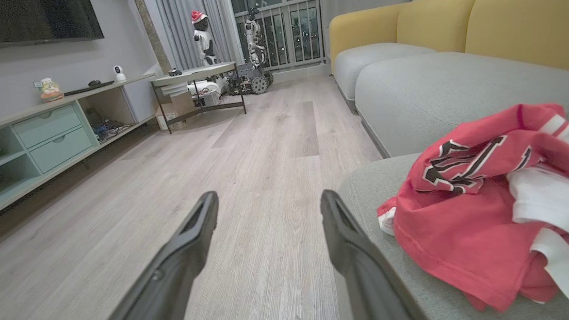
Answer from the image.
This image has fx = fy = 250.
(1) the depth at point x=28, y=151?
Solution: 48.4 in
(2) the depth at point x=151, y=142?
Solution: 83.0 in
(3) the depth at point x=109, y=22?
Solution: 90.0 in
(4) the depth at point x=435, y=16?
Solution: 67.3 in
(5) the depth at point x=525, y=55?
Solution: 41.8 in
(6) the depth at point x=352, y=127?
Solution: 65.1 in
